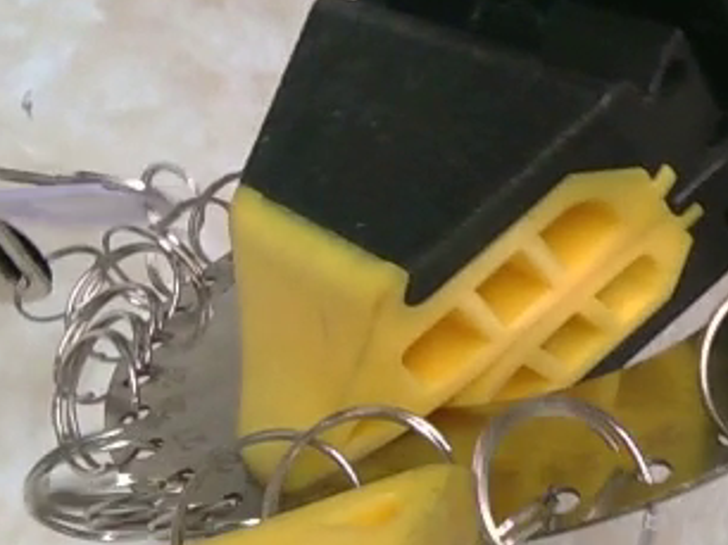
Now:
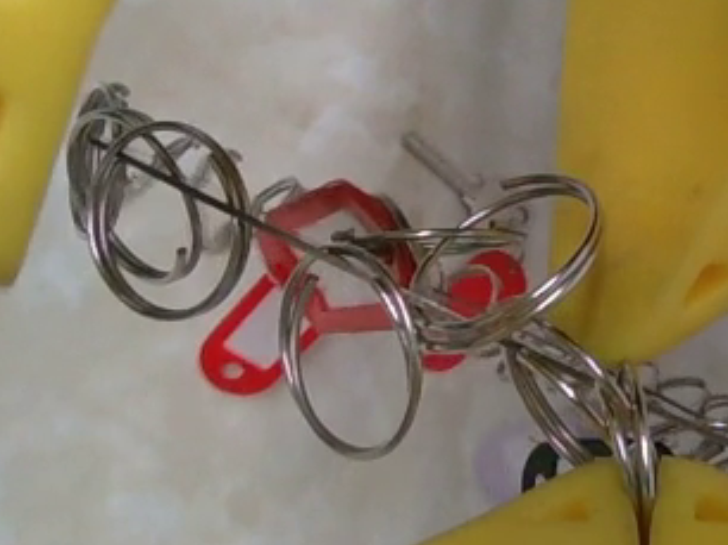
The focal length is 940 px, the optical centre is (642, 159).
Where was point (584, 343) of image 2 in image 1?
moved
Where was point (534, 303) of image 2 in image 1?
moved
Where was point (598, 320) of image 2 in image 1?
moved
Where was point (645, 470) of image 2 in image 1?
on the gripper
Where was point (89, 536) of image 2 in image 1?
out of view
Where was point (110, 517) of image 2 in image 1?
out of view
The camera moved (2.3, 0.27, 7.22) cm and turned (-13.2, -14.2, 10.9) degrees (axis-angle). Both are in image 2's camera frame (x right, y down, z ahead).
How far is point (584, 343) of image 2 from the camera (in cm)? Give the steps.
Same point in image 1: it moved, so can't triangulate
Depth by eye: about 10.3 cm
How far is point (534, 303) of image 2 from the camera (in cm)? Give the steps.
Same point in image 1: it moved, so can't triangulate
Depth by eye: about 10.5 cm
